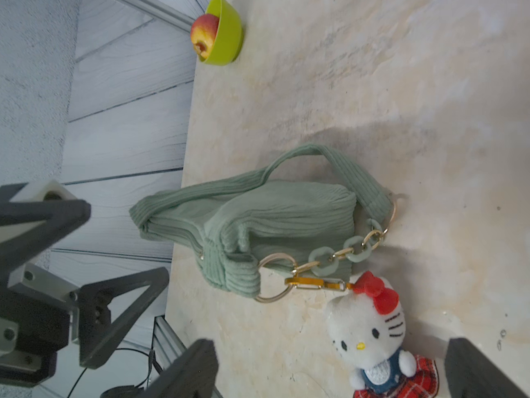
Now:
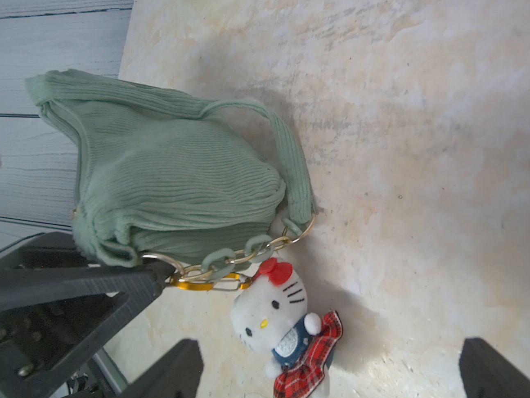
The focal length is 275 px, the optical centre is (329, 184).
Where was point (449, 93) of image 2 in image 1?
[418, 106]
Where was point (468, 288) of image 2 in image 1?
[446, 260]
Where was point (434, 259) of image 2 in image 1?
[420, 240]
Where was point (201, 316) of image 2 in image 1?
[257, 315]
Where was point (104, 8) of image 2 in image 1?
[175, 85]
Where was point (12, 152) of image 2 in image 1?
[120, 204]
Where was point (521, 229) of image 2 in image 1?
[479, 206]
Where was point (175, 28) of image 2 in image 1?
[224, 90]
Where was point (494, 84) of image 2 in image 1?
[448, 94]
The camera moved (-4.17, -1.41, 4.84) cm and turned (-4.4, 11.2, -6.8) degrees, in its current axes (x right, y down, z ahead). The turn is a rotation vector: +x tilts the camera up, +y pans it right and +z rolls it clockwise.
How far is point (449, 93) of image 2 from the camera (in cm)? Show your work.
Match in image 1: (418, 106)
Lens distortion: small, but non-square pixels can throw off triangulation
Estimated depth ≈ 17.3 cm
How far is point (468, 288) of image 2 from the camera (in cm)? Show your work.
Match in image 1: (446, 260)
Lens distortion: small, but non-square pixels can throw off triangulation
Estimated depth ≈ 15.4 cm
